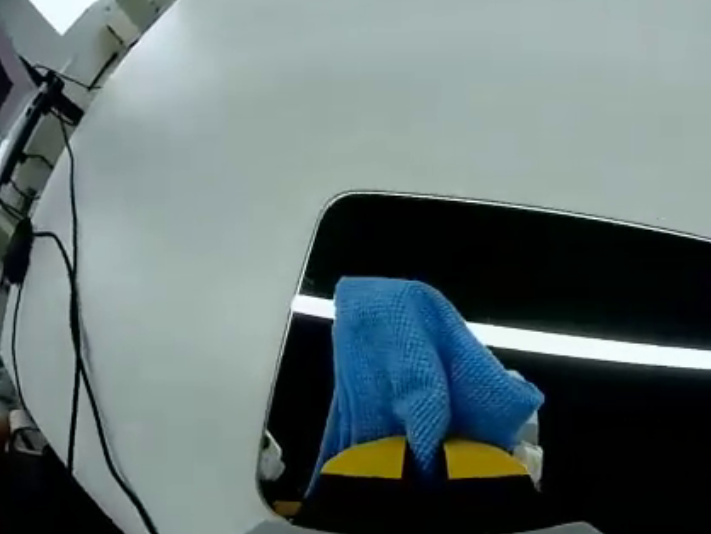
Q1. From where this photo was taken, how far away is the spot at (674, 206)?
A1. ~11.9 cm

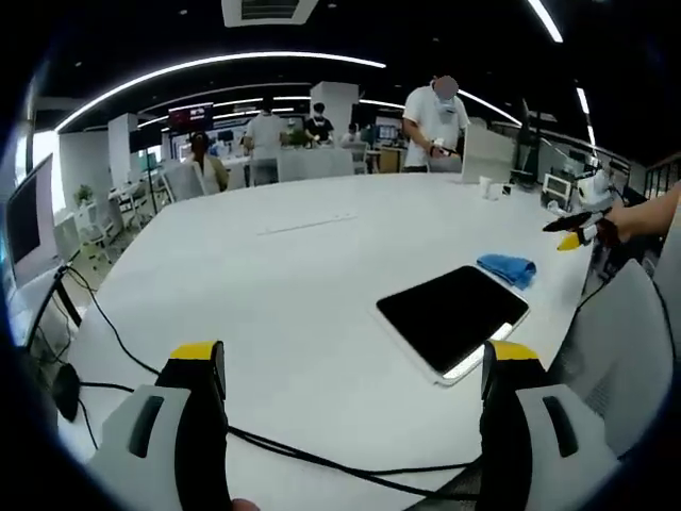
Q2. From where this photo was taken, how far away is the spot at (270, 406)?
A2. ~18.5 cm

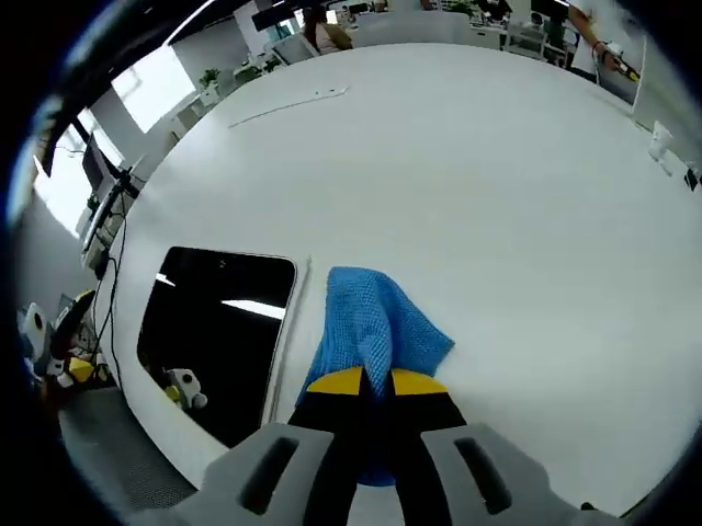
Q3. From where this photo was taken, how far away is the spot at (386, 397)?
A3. ~9.1 cm

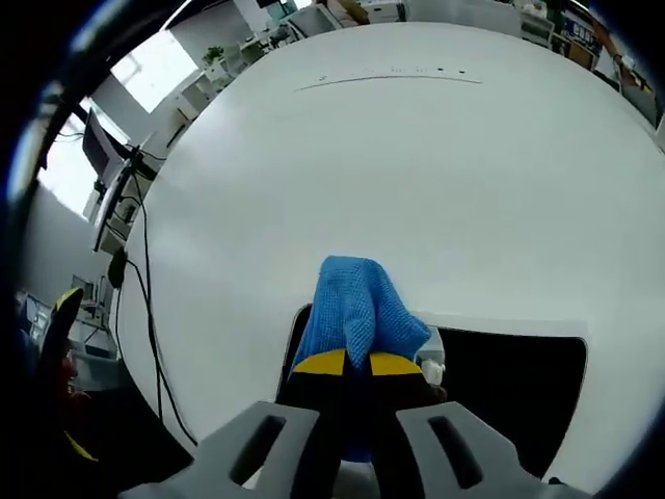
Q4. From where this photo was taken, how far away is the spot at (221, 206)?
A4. ~23.0 cm

